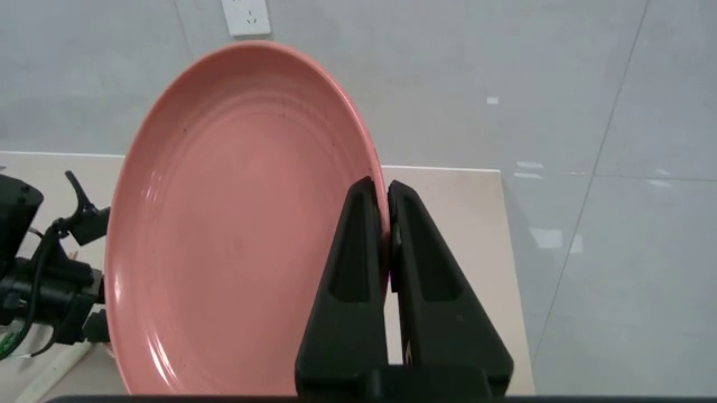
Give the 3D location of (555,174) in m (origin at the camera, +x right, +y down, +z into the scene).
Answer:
(0.386, -0.055, 0.698)

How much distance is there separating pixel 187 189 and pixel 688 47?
70.6 cm

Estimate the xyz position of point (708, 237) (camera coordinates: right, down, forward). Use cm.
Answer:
(68.0, 6.7, 69.4)

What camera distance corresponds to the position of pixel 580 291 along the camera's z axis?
829mm

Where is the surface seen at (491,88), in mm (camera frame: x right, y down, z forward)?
(239, -199, 636)

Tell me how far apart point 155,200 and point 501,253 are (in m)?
0.39

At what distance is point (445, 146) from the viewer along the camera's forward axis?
718 millimetres

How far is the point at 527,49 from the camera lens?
586mm

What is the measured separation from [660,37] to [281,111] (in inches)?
25.26

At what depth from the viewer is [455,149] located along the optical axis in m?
0.71

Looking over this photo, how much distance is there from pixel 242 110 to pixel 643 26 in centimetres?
63.4

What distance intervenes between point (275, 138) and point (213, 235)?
57mm

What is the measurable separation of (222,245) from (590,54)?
2.092 feet

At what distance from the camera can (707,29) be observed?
514mm

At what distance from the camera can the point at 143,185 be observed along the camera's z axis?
191 millimetres

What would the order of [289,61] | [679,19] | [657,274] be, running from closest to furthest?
[289,61]
[679,19]
[657,274]

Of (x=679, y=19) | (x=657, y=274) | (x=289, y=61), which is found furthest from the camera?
(x=657, y=274)

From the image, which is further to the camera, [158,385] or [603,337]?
[603,337]

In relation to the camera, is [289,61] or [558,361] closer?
[289,61]

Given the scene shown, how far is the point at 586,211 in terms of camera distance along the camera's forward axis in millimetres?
722

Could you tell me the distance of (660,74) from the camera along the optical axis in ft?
1.83

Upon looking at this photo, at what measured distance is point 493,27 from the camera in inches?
22.93
